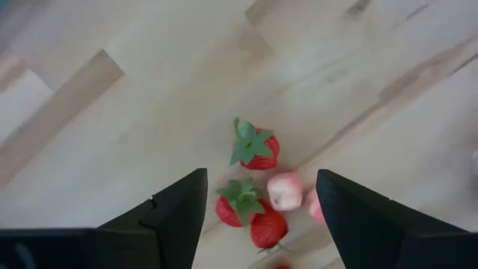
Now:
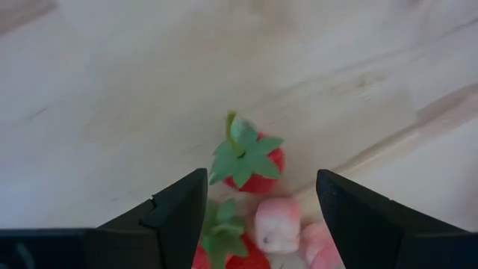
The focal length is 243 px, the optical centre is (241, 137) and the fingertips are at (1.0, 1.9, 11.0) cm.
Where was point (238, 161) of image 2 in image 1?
[246, 149]
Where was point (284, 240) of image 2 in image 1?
[289, 200]
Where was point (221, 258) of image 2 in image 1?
[246, 214]
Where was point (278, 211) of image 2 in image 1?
[284, 181]
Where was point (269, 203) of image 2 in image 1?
[277, 176]
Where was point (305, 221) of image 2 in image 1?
[307, 189]
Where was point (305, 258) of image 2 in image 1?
[309, 213]
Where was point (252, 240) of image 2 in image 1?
[268, 202]
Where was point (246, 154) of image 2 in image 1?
[251, 144]
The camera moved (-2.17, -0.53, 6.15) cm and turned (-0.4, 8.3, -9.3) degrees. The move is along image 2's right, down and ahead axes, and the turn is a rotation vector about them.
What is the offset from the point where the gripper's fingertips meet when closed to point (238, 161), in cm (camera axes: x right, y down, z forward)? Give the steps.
In image 1: (246, 149)
Lens distortion: small
Without the rotation = (246, 149) rotated by (0.4, -8.3, 9.3) degrees = (209, 145)
Shift in x = 209 - 238 = -29 px
Pixels from centre = 209 - 241 = -32 px
Depth = (focal length * move right - pixels from centre * move ahead) / shift = (243 * (-2.17) - (-32) * 6.15) / (-29) = (-527.31 - (-196.8)) / (-29) = -330.51 / (-29) = 11.4 cm
Right of the camera = (x - centre x) * depth / focal length = (238 - 241) * 11.4 / 243 = -0.1 cm
Down from the camera = (y - centre y) * depth / focal length = (161 - 137) * 11.4 / 243 = 1.1 cm
Offset = (right, down, depth) - fingertips = (-0.1, 1.1, 11.4) - (1.0, 1.9, 11.0) = (-1.1, -0.8, 0.4) cm
If I closed now, would that point be between the fingertips? maybe
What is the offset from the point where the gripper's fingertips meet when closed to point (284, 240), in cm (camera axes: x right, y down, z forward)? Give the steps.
In image 1: (289, 200)
Lens distortion: small
Without the rotation = (289, 200) rotated by (0.4, -8.3, 9.3) degrees = (243, 201)
Shift in x = 243 - 284 = -41 px
Pixels from centre = 243 - 241 = 2 px
Depth = (focal length * move right - pixels from centre * move ahead) / shift = (243 * (-2.17) - 2 * 6.15) / (-41) = (-527.31 - 12.3) / (-41) = -539.61 / (-41) = 13.2 cm
Right of the camera = (x - centre x) * depth / focal length = (284 - 241) * 13.2 / 243 = 2.3 cm
Down from the camera = (y - centre y) * depth / focal length = (240 - 137) * 13.2 / 243 = 5.6 cm
Offset = (right, down, depth) - fingertips = (2.3, 5.6, 13.2) - (1.0, 1.9, 11.0) = (1.3, 3.7, 2.2) cm
If I closed now, would that point be between the fingertips? no
